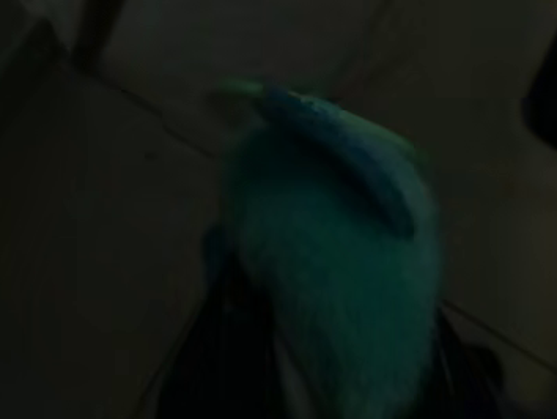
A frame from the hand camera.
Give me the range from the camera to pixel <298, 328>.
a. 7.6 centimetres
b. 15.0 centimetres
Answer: a.
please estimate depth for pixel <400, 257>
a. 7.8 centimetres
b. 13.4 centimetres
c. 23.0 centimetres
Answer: a.
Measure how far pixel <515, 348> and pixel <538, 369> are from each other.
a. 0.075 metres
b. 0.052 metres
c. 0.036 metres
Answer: c.
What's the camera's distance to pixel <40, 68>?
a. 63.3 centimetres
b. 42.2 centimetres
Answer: a.
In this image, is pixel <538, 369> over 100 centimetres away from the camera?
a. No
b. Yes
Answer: a.
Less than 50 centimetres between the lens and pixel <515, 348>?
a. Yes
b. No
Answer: b.
